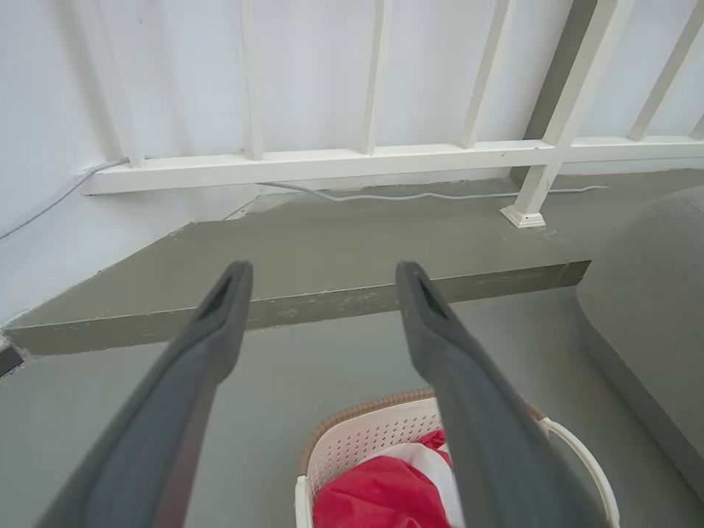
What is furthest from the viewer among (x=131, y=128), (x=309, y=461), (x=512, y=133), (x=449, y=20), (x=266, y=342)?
(x=512, y=133)

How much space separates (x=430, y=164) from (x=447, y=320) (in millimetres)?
613

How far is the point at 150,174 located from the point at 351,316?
41.8cm

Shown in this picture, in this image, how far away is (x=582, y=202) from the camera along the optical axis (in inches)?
36.78

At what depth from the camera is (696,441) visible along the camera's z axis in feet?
1.44

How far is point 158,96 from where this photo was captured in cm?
54.8

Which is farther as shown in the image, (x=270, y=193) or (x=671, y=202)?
(x=270, y=193)

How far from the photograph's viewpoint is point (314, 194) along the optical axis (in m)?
0.86

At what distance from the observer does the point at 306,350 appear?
1.987 feet

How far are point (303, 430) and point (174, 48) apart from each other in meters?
0.63

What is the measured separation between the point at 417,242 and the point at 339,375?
315 mm

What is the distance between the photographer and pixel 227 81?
66.2 cm

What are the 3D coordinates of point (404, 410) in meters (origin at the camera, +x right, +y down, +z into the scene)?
(0.059, 0.166, 0.417)

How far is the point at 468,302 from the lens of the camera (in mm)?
725

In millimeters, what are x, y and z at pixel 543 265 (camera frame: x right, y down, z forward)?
(366, 3, 723)

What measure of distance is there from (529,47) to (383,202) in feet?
1.57

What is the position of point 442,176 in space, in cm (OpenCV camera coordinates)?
(23.2, -22.8, 94.5)

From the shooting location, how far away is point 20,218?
438 mm

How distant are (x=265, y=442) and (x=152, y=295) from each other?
0.30 m

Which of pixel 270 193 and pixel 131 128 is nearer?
pixel 131 128

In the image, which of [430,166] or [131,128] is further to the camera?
[430,166]

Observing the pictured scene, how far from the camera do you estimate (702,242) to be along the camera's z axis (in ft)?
1.43

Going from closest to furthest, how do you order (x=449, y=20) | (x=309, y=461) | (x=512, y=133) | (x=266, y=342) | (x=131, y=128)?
(x=309, y=461) → (x=131, y=128) → (x=266, y=342) → (x=449, y=20) → (x=512, y=133)
